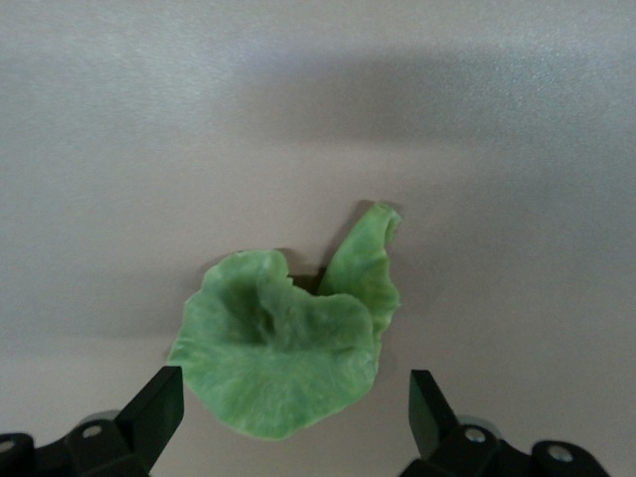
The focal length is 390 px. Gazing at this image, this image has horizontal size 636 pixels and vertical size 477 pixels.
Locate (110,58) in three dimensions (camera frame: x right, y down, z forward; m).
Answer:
(-0.084, -0.074, 0.152)

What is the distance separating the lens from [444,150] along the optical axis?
6.70 inches

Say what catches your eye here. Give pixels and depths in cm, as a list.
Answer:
- lettuce [283, 348]: 17.6 cm

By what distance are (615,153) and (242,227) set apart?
17.3 centimetres

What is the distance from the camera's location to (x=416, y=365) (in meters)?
0.21

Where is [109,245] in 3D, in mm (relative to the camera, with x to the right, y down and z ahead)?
(-101, 2, 182)

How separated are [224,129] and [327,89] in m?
0.05

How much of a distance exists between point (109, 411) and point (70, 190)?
131 mm

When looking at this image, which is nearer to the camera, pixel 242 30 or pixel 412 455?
pixel 242 30

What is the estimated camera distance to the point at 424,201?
17.9 centimetres

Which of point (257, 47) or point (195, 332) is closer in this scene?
point (257, 47)

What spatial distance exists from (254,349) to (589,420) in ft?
0.70

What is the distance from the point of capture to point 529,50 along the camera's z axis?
15.6cm

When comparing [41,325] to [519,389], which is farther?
[519,389]

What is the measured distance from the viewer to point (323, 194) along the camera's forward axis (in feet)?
0.58

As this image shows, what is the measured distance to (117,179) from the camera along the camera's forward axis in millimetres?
170

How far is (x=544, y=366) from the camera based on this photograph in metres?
0.22

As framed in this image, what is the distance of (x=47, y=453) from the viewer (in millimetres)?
107
